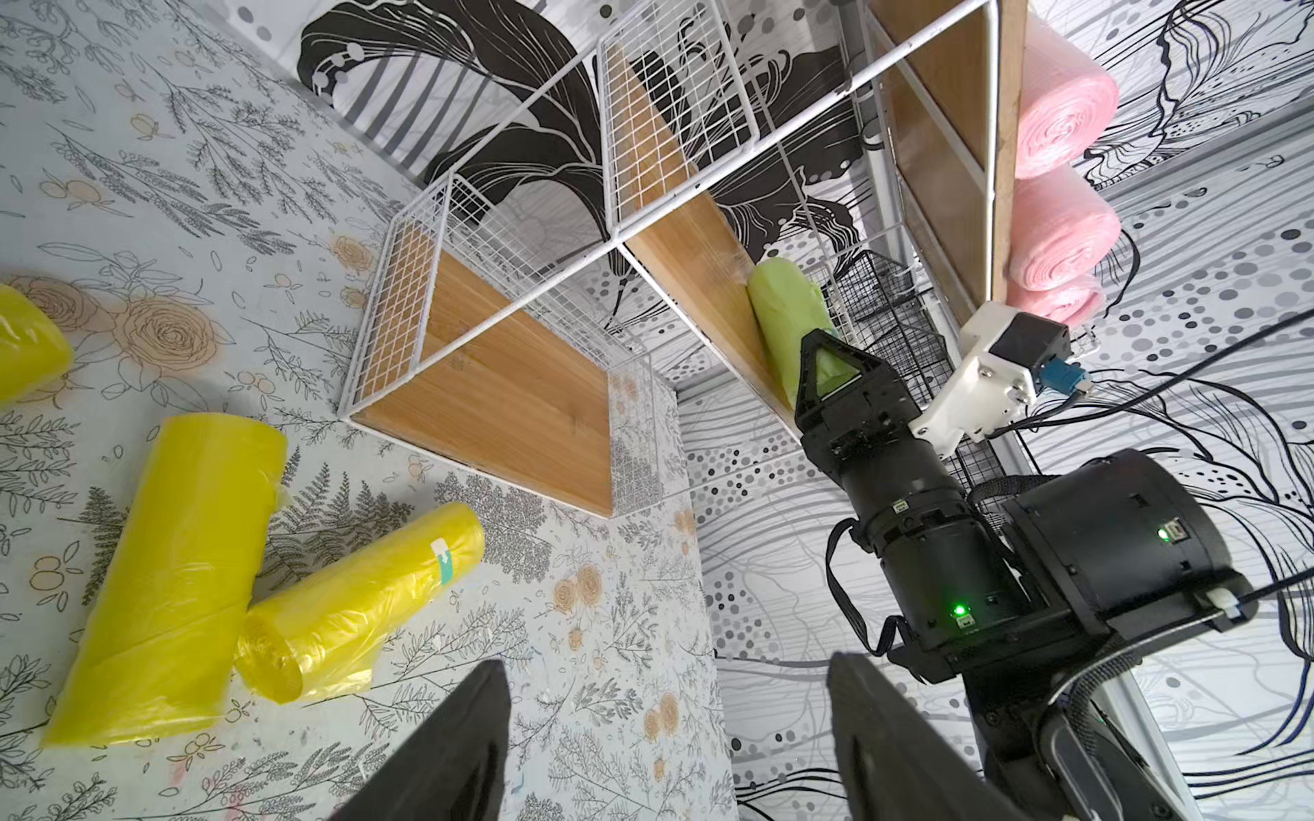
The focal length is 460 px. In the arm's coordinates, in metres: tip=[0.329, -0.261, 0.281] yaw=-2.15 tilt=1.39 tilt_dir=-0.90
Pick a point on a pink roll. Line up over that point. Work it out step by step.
Pink roll: at (1065, 224)
Spot straight below the gripper: (122, 769)
Gap right in the image: about 0.124 m
Gap up in the image: about 0.211 m
Image right, in the arm's axes = (cos(yaw), sin(yaw)) = (cos(-2.15), sin(-2.15)) = (-0.547, -0.837)
Image up, in the arm's axes = (-sin(yaw), cos(yaw)) = (0.837, -0.547)
Move = gap right * image right + gap up * image up = 0.124 * (-0.547, -0.837) + 0.211 * (0.837, -0.547) = (0.109, -0.219) m
New position = tip + move = (0.329, -0.261) + (0.109, -0.219) = (0.438, -0.480) m
Length of the move = sqrt(0.109^2 + (-0.219)^2) = 0.245 m
Already lined up (within 0.02 m)? 0.245 >= 0.02, so no
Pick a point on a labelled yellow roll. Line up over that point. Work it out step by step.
Labelled yellow roll: at (317, 631)
Spot straight below the gripper: (122, 769)
Gap right in the image: about 0.028 m
Gap up in the image: about 0.053 m
Image right, in the arm's axes = (cos(yaw), sin(yaw)) = (cos(-2.15), sin(-2.15)) = (-0.547, -0.837)
Image up, in the arm's axes = (-sin(yaw), cos(yaw)) = (0.837, -0.547)
Move = gap right * image right + gap up * image up = 0.028 * (-0.547, -0.837) + 0.053 * (0.837, -0.547) = (0.029, -0.052) m
New position = tip + move = (0.329, -0.261) + (0.029, -0.052) = (0.358, -0.313) m
Length of the move = sqrt(0.029^2 + (-0.052)^2) = 0.060 m
Already lined up (within 0.02 m)? 0.060 >= 0.02, so no
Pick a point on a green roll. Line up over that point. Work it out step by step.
Green roll: at (787, 297)
Spot straight below the gripper: (122, 769)
Gap right in the image: about 0.168 m
Gap up in the image: about 0.312 m
Image right, in the arm's axes = (cos(yaw), sin(yaw)) = (cos(-2.15), sin(-2.15)) = (-0.547, -0.837)
Image up, in the arm's axes = (-sin(yaw), cos(yaw)) = (0.837, -0.547)
Move = gap right * image right + gap up * image up = 0.168 * (-0.547, -0.837) + 0.312 * (0.837, -0.547) = (0.169, -0.311) m
New position = tip + move = (0.329, -0.261) + (0.169, -0.311) = (0.498, -0.572) m
Length of the move = sqrt(0.169^2 + (-0.311)^2) = 0.354 m
Already lined up (within 0.02 m)? 0.354 >= 0.02, so no
